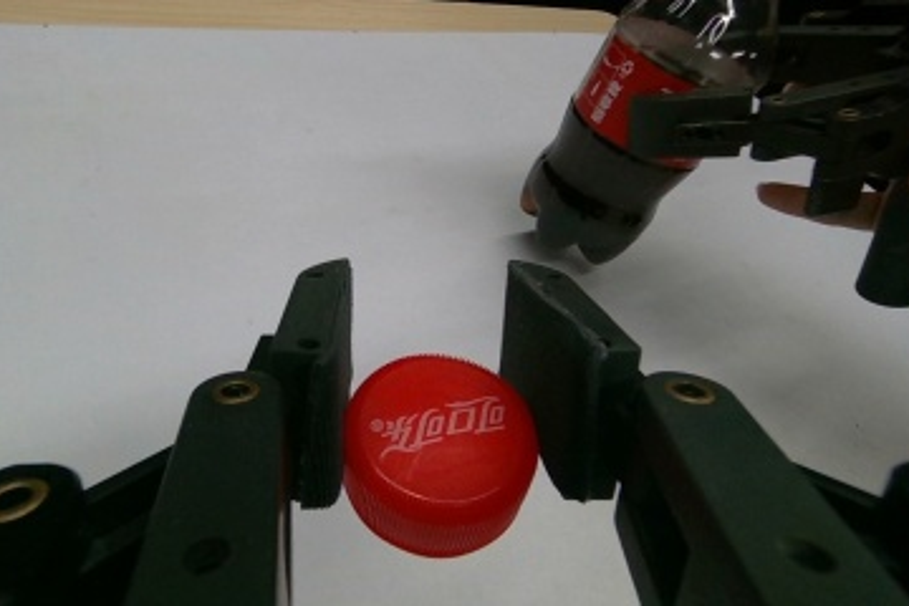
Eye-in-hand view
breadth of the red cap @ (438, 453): 1.2 inches
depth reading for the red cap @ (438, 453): 3.3 inches
